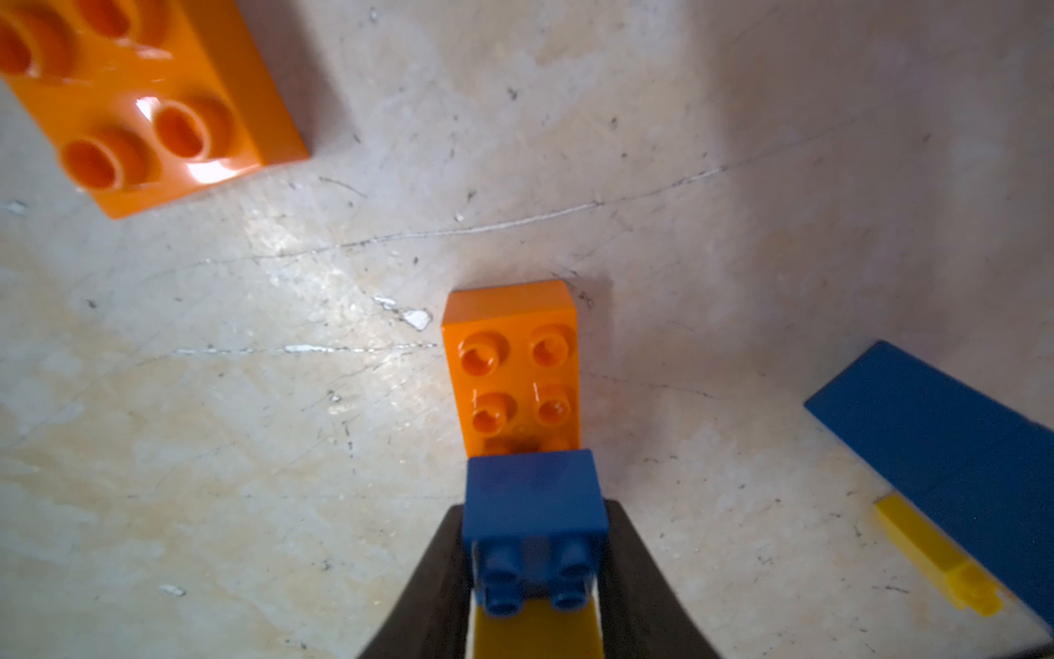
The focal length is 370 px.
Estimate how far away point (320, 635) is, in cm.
15.8
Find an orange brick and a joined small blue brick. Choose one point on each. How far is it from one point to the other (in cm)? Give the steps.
Orange brick: at (510, 328), depth: about 8.6 cm
Joined small blue brick: at (536, 515), depth: about 8.0 cm
Difference across the image: about 3.8 cm
Depth difference = 8.6 - 8.0 = 0.6 cm
Total distance = sqrt(difference across the image^2 + depth difference^2) = sqrt(3.8^2 + 0.6^2) = 3.8 cm
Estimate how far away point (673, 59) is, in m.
0.085
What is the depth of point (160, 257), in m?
0.091
